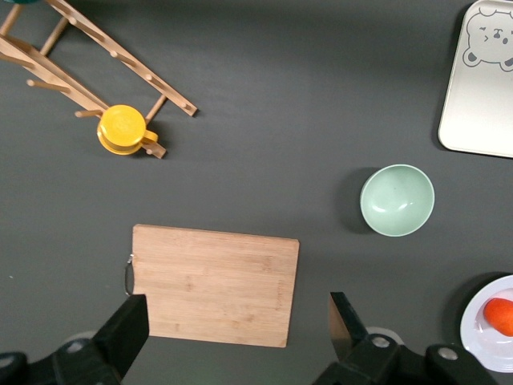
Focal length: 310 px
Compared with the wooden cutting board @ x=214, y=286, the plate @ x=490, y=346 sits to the right in the photo.
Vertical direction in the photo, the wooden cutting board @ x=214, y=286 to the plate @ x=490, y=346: down.
